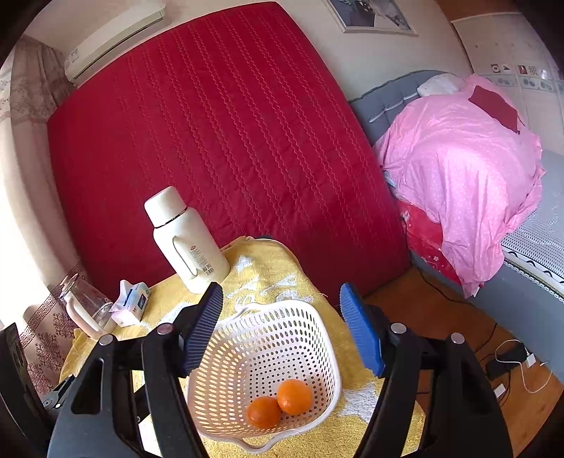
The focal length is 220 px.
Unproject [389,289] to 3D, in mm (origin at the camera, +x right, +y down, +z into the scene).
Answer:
(623, 330, 1083)

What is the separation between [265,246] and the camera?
557mm

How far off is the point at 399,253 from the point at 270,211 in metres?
0.766

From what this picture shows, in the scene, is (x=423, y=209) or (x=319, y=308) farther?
(x=423, y=209)

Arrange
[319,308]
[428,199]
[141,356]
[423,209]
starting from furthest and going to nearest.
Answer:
1. [423,209]
2. [428,199]
3. [319,308]
4. [141,356]

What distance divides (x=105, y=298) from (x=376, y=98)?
5.767 ft

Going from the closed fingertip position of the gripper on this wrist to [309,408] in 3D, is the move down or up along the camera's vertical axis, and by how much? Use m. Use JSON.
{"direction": "down", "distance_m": 0.151}

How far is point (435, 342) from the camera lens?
68 mm

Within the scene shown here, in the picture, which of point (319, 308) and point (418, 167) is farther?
point (418, 167)

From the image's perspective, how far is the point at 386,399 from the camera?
0.044 metres

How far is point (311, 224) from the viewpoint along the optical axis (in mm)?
1016

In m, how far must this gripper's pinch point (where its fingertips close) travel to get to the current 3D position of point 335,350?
0.176

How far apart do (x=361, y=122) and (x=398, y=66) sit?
32.28 inches

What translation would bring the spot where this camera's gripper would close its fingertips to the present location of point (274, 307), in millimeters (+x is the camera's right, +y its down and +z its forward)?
(-8, 58, 128)

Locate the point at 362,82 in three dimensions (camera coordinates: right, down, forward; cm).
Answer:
(57.9, -103.3, 116.3)

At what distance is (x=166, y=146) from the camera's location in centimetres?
88.0

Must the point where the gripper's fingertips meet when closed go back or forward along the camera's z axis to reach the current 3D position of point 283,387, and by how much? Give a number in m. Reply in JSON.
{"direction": "forward", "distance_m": 0.056}

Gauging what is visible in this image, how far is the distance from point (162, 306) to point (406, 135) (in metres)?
1.385

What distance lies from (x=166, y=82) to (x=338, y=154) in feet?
3.194

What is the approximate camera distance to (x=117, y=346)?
0.062 meters

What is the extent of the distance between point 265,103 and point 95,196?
102.5cm

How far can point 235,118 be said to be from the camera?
2.999ft

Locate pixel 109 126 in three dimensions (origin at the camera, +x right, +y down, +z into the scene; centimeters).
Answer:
(-91.1, -56.0, 79.1)

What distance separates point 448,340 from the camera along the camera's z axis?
0.209 feet

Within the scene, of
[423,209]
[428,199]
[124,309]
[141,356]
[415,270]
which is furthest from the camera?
[415,270]

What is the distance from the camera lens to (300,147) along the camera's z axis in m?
0.969

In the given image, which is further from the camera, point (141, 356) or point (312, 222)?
point (312, 222)
